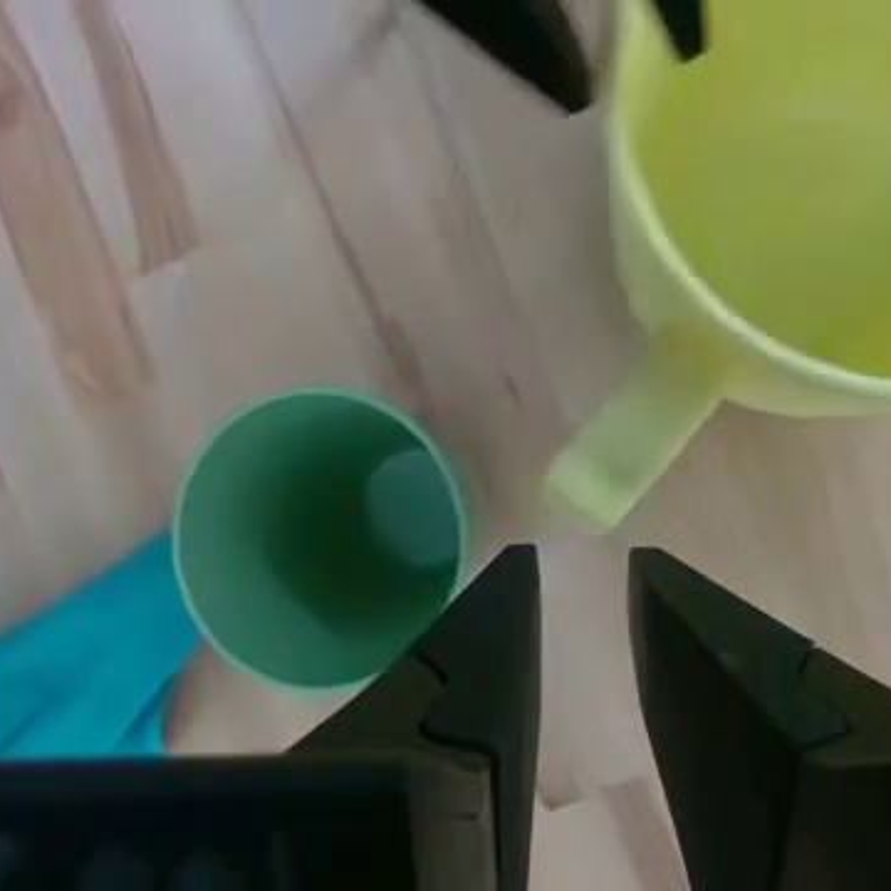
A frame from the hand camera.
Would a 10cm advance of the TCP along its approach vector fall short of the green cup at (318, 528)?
yes
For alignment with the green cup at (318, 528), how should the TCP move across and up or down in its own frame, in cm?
9.2cm left; 8.5cm down
